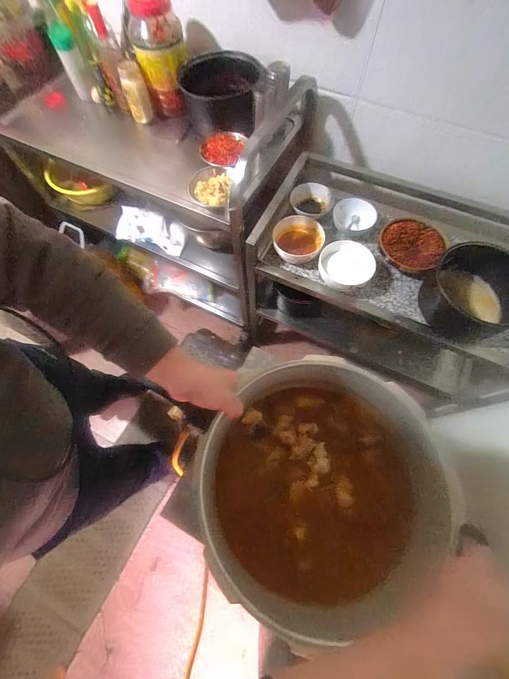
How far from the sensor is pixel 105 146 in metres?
0.989

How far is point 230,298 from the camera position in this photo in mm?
1319

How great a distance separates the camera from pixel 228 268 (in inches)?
41.03

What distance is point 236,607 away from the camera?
101.9 cm

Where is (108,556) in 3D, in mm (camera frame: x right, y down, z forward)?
(-570, 845, 1099)

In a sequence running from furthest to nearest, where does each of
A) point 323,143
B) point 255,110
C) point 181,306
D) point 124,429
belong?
1. point 181,306
2. point 124,429
3. point 323,143
4. point 255,110

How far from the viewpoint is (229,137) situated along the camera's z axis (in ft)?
2.679

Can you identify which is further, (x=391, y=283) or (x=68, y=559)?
(x=68, y=559)

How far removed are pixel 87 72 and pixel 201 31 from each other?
369 mm

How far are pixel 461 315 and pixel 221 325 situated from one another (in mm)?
1054

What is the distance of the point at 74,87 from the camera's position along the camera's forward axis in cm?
91.1

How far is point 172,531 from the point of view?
1132 mm

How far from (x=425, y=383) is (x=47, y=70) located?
1.647 m

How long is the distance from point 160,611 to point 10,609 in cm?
55.2

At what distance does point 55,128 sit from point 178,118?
0.520 m

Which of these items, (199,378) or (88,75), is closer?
(199,378)

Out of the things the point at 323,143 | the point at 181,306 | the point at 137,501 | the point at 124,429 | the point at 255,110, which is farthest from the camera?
the point at 181,306

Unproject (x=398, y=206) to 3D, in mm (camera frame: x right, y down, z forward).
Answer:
(471, -434, 919)

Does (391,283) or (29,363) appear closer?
(29,363)

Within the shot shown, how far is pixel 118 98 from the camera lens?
870mm

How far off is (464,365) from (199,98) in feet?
3.680

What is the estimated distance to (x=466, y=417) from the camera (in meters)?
0.958

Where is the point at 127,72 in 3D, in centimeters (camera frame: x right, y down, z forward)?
(-34.9, -72.9, 77.2)
